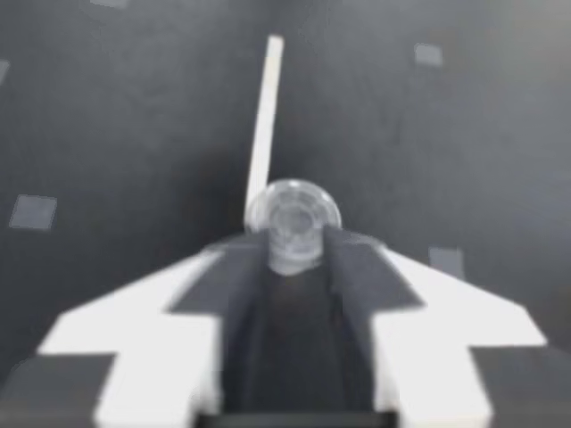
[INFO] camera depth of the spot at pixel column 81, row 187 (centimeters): 29
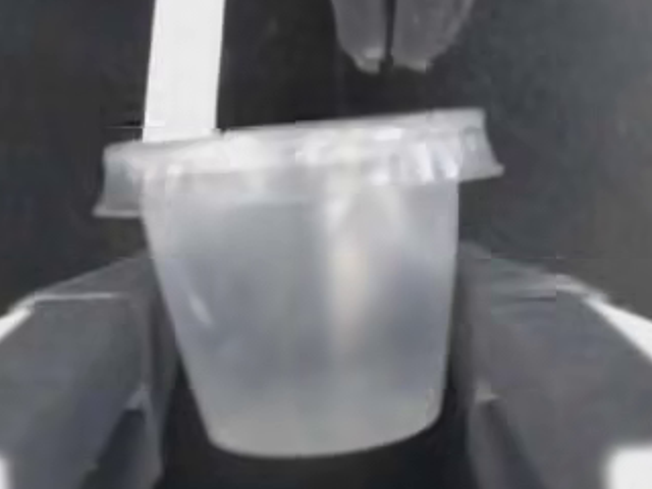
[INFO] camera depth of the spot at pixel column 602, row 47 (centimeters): 18
